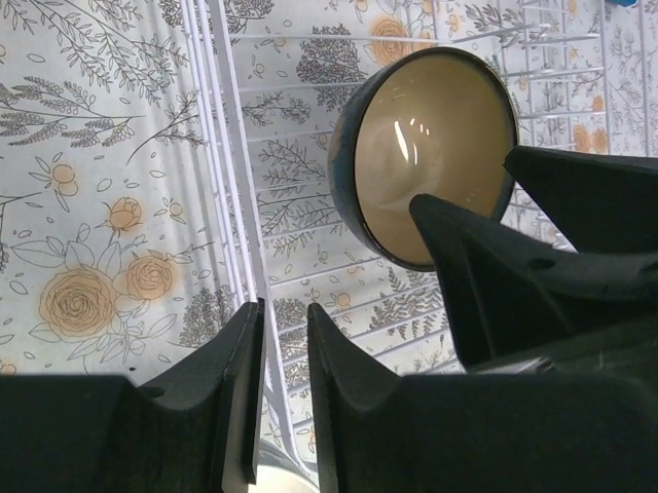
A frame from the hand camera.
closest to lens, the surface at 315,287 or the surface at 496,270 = surface at 496,270
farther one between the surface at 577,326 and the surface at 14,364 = surface at 14,364
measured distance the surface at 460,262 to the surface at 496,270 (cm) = 2.2
